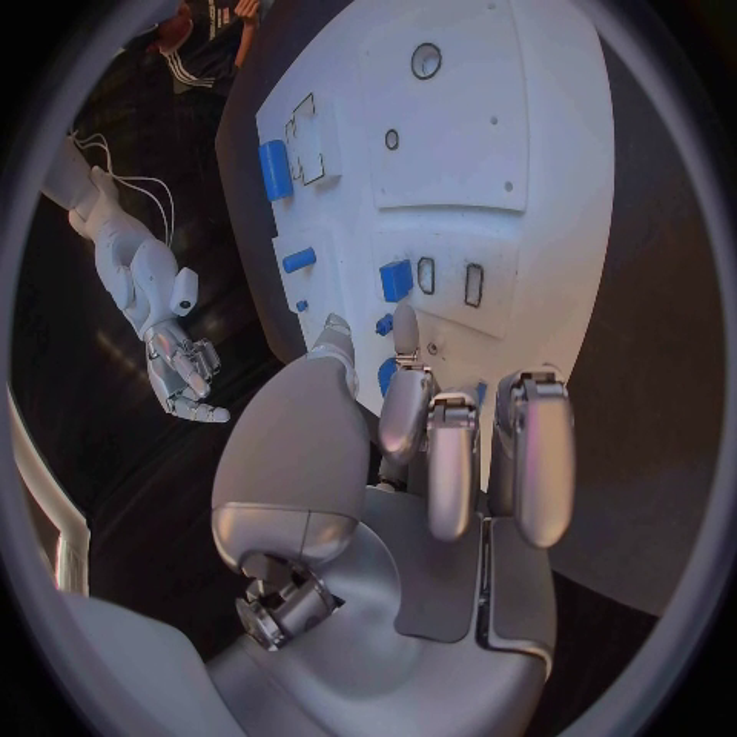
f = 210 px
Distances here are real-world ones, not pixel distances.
Pixel (x=320, y=321) from pixel (x=413, y=266), distance? No need to be exact. Don't use digits.
=> sixteen centimetres
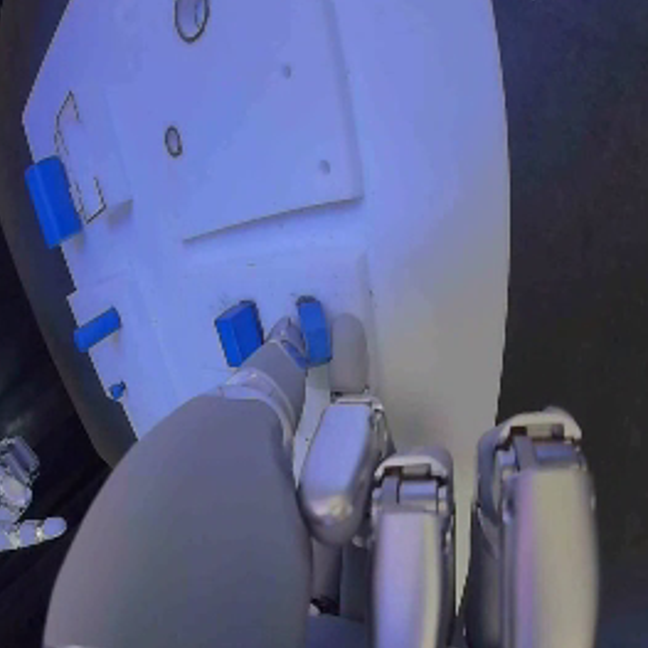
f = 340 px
Pixel (x=385, y=208) from pixel (x=16, y=324), distance? No need to be exact. Don't use digits.
=> one hundred twelve centimetres
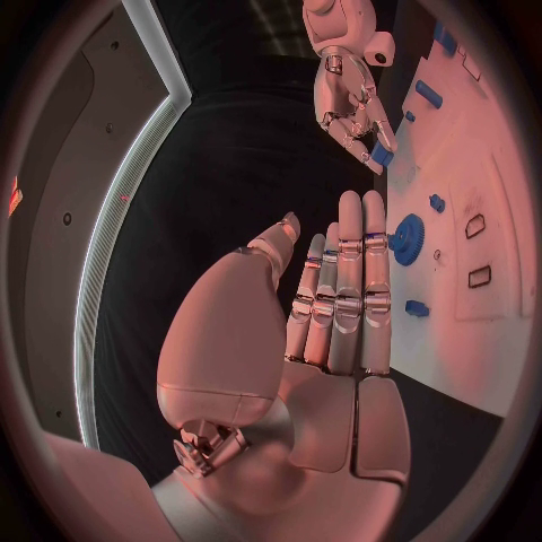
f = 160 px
Pixel (x=204, y=232) from pixel (x=154, y=232), distance? No need to be exact. Don't use digits.
=> thirty-four centimetres
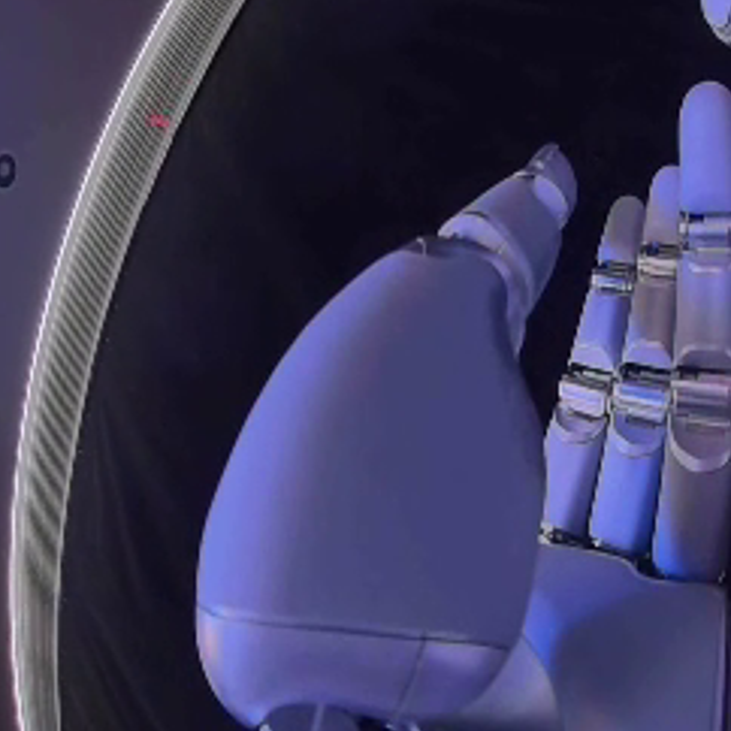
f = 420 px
Pixel (x=424, y=67) from pixel (x=158, y=496), distance? No need to be exact. Don't use digits.
=> ninety-two centimetres
